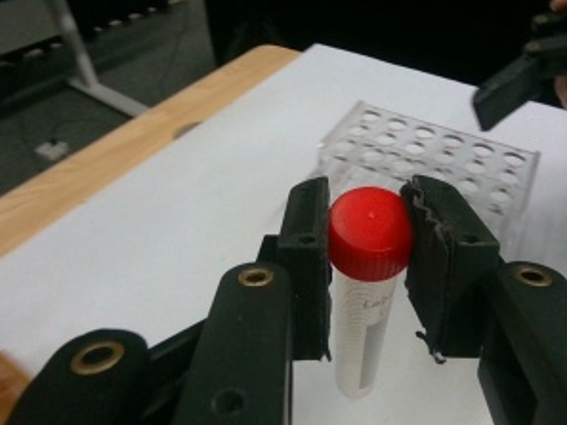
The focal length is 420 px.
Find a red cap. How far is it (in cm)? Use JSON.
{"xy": [371, 227], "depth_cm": 9.0}
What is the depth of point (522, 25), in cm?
86.9
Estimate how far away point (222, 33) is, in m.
1.475
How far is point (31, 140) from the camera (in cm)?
144.0
